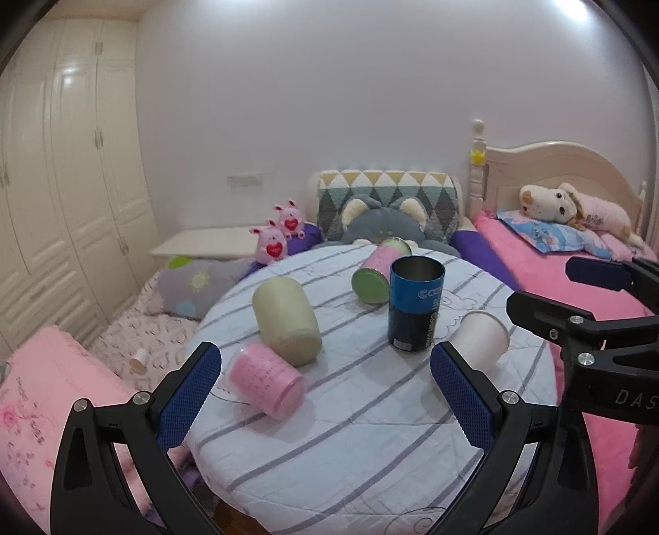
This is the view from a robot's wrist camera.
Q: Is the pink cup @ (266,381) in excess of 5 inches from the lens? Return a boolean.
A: True
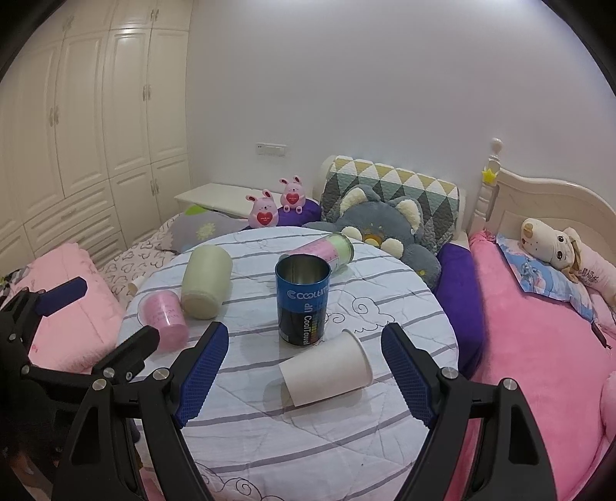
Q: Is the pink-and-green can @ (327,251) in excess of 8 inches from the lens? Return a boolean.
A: True
